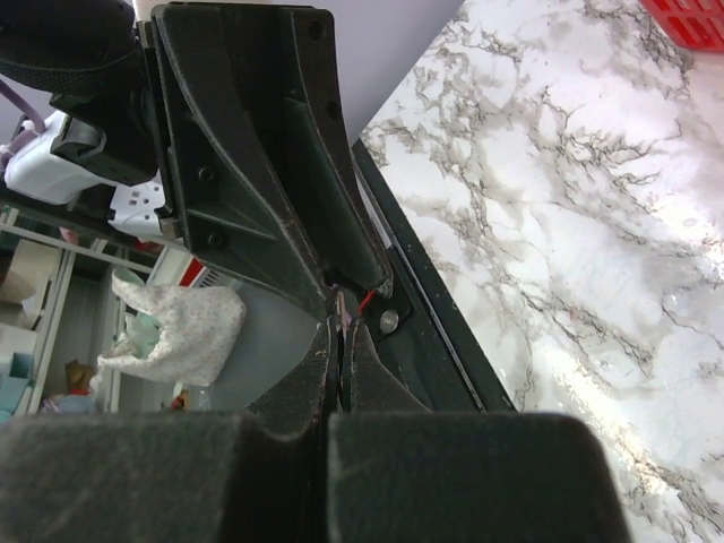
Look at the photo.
Looking at this photo, what's the depth of pixel column 46, row 264? Give it in millimetres. No need to be exact.
=> 2366
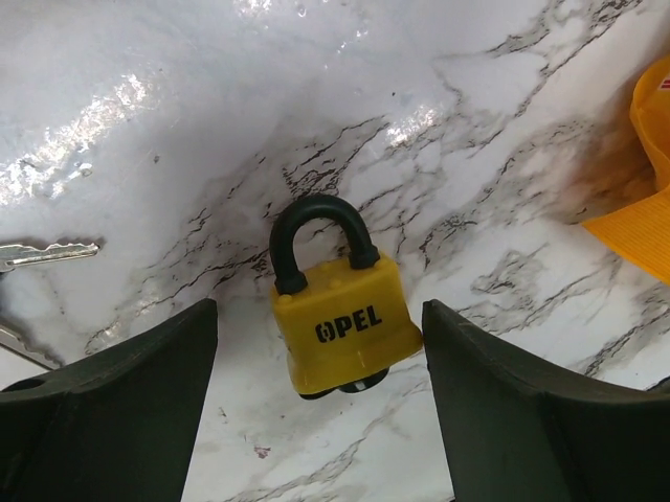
Looking at this photo, what's the depth of pixel column 312, row 219? Give it in millimetres. No need to be exact.
=> 137
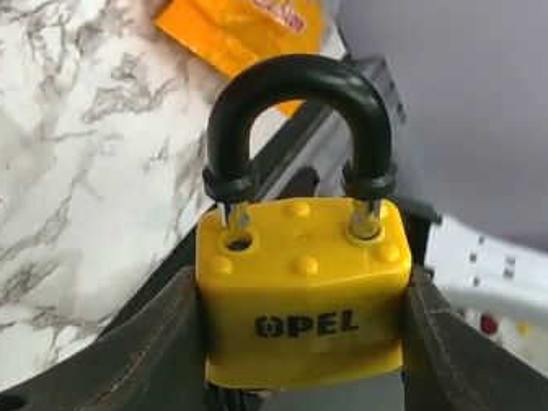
Looking at this photo, what's the depth of pixel column 462, row 139? Give it in millimetres. No need to be exact.
=> 760
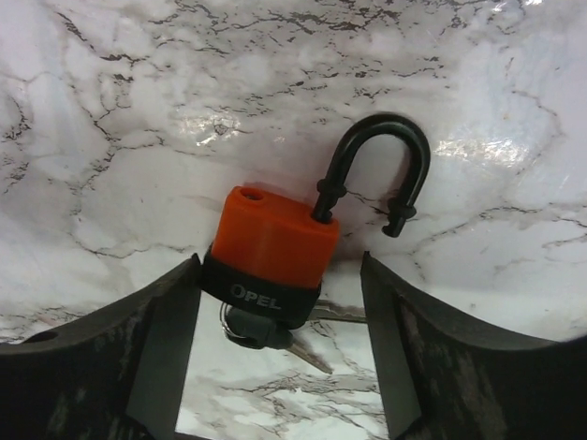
Looking at this photo, what's the depth of pixel column 284, row 277? Give it in millimetres. No need to be exact.
=> 129
